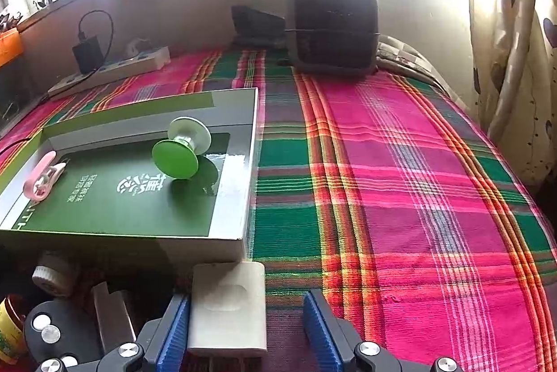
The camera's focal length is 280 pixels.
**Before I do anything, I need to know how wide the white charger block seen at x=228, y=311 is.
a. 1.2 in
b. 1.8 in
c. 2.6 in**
a. 1.2 in

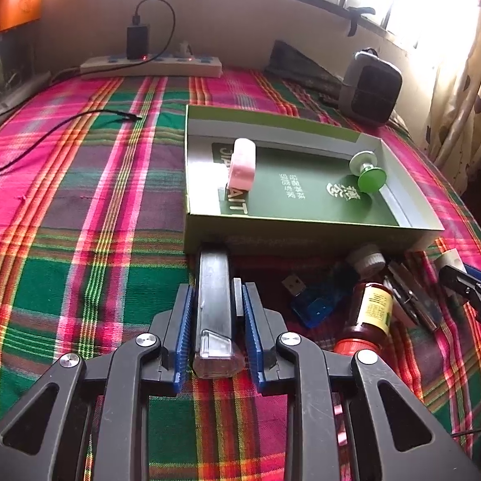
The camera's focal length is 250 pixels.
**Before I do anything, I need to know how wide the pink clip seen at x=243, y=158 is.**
0.8 in

